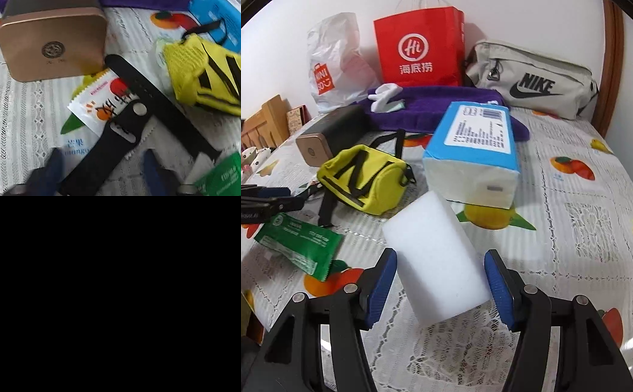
| viewer distance to the black strap at (x=105, y=152) | 126 mm |
| viewer distance to pixel (x=73, y=28) | 124 mm |
| viewer distance to pixel (x=2, y=169) | 105 mm |
| viewer distance to pixel (x=120, y=156) | 127 mm |
